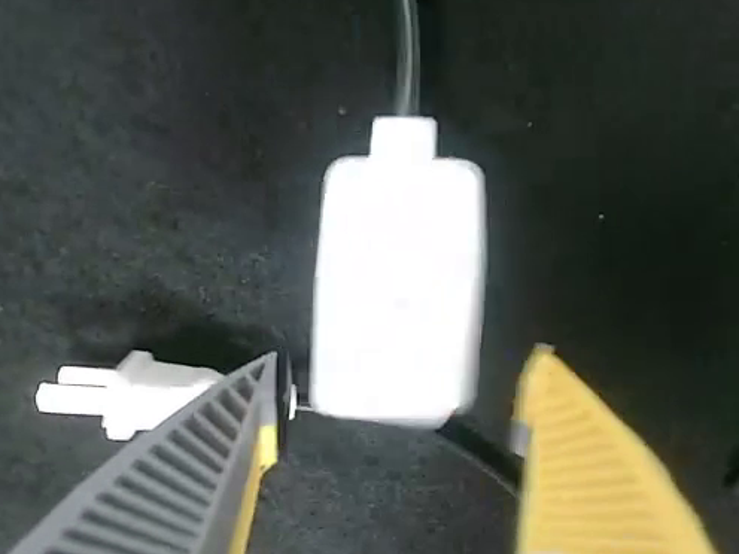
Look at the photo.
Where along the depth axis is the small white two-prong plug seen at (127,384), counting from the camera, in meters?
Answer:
About 0.134 m
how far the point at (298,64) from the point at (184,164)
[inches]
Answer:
About 1.2 in
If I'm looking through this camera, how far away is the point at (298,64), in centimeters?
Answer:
About 12.6 cm
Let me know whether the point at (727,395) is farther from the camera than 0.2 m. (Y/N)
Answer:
N
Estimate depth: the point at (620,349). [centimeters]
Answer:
About 15.6 cm
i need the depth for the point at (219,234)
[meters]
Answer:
About 0.140 m
